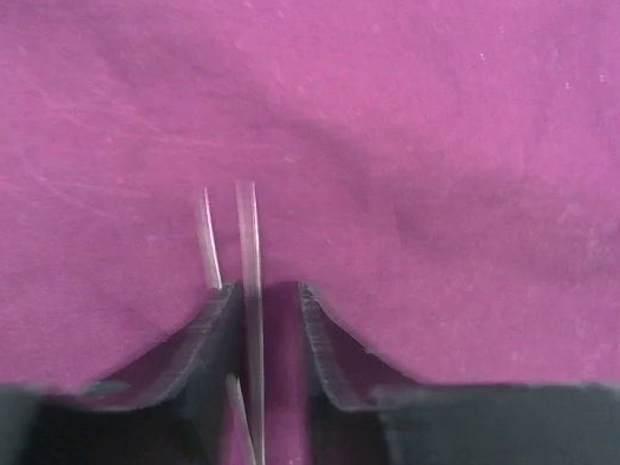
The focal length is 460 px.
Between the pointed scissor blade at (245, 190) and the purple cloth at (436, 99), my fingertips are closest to the pointed scissor blade.
